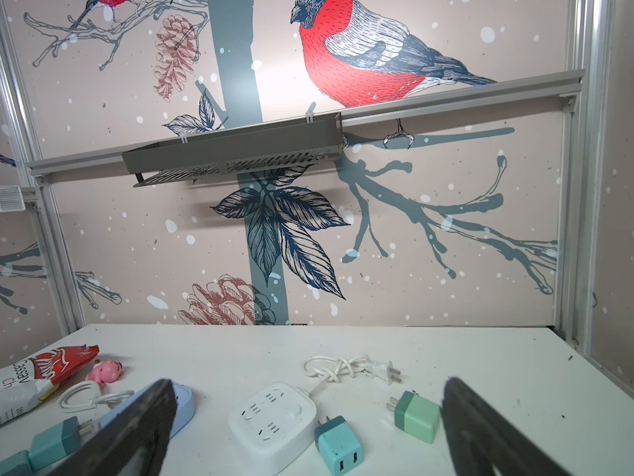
Input: From the camera's view, does putting your hand on the left side of the power strip and pushing move the power strip toward the green plug at pixel column 418, row 413?
Output: yes
Input: If the image were flipped left-to-right, on which side of the power strip would the green plug at pixel column 418, row 413 be, left or right?
Output: left
